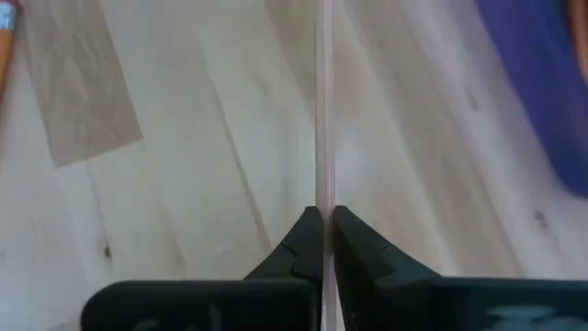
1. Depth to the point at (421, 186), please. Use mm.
163 mm
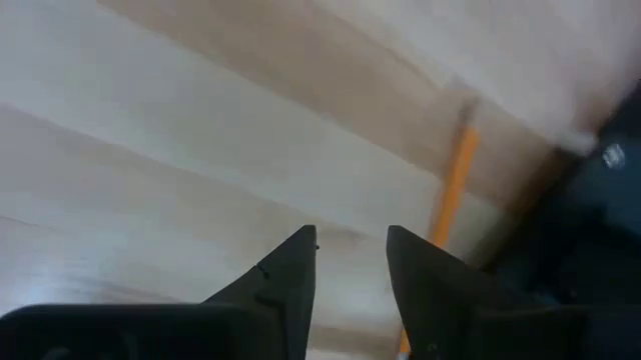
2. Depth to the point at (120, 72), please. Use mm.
110 mm
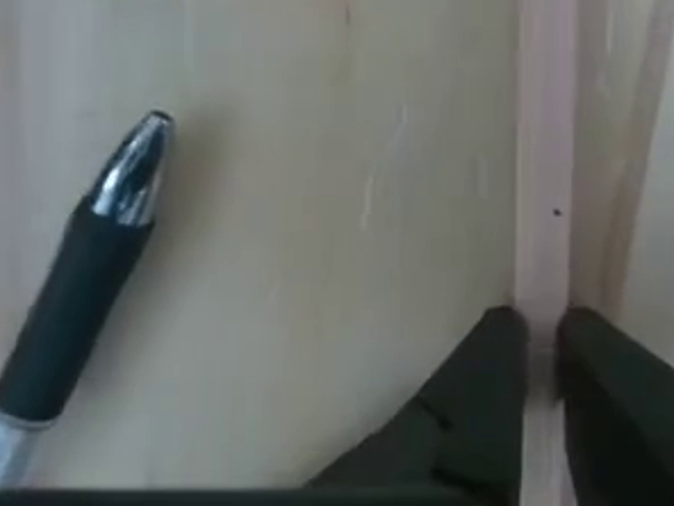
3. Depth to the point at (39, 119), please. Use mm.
103 mm
